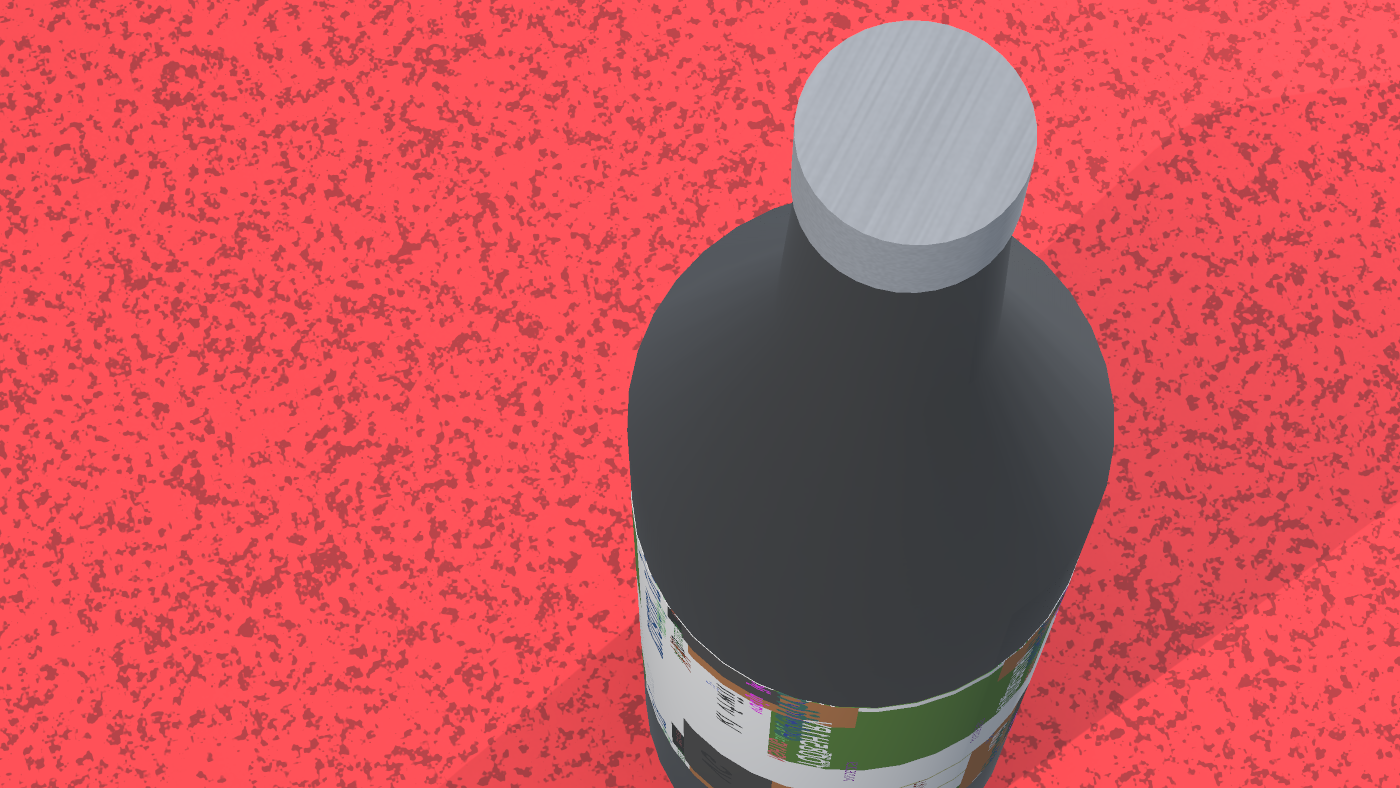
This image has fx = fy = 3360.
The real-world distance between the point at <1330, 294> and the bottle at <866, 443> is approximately 278 millimeters.
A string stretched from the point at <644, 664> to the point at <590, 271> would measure 114 millimeters.
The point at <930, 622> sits 507 millimeters from the camera.
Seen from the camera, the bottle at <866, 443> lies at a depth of 475 millimeters.
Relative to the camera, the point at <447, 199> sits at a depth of 734 millimeters.
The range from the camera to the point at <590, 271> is 729 millimeters.
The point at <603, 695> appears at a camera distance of 700 millimeters.
